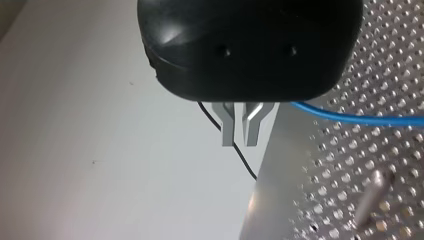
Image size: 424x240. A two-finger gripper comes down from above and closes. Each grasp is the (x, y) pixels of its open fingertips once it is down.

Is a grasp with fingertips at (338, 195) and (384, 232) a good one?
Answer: Yes

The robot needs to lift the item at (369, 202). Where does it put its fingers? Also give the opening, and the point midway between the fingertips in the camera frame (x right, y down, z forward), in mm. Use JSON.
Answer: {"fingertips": [[346, 169], [399, 217]], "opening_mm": 64, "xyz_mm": [156, 63, 305]}

